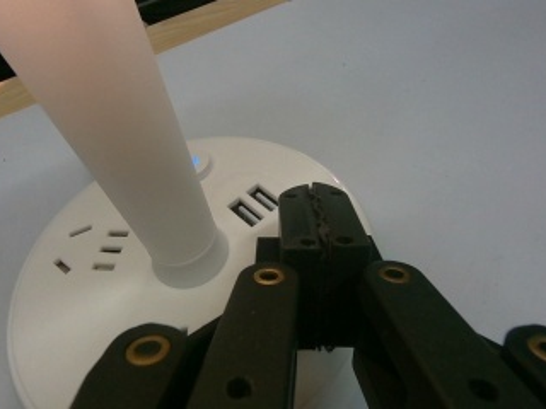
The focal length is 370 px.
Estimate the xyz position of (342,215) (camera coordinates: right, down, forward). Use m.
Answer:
(0.017, 0.003, 0.089)

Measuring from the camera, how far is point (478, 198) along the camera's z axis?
0.15 meters

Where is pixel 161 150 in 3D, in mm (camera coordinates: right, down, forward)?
(-23, -11, 75)

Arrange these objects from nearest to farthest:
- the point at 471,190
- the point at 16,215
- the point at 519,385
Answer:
the point at 519,385 → the point at 471,190 → the point at 16,215

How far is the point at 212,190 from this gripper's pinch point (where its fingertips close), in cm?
4.0

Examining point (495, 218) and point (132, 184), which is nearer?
point (132, 184)

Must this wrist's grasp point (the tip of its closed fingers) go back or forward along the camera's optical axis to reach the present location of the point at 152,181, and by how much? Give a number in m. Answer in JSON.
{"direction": "back", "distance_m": 0.035}

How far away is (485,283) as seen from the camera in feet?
0.43

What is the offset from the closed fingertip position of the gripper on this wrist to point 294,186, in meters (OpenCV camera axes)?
(-0.003, -0.014, 0.017)

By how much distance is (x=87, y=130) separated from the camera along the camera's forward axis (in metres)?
0.06

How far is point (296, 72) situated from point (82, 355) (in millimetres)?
191

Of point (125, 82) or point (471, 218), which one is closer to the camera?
point (125, 82)

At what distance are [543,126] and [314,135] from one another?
11.0 centimetres

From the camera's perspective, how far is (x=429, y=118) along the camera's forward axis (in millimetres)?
189

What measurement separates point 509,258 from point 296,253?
102 mm

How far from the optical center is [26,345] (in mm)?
104

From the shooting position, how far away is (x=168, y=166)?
7.8cm

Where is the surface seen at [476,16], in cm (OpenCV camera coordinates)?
(13.8, -12.8, 24.9)

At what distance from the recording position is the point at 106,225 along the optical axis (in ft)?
0.42

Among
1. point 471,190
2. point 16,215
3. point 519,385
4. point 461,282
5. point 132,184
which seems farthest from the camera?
point 16,215

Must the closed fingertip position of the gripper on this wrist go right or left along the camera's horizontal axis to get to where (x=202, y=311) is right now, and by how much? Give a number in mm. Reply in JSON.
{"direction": "left", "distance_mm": 30}

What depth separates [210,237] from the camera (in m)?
0.11

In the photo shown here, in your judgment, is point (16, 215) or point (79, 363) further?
point (16, 215)

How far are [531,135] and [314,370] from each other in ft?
0.53

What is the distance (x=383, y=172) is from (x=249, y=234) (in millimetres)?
80

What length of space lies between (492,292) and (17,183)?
226 mm

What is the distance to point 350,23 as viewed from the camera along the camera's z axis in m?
0.26
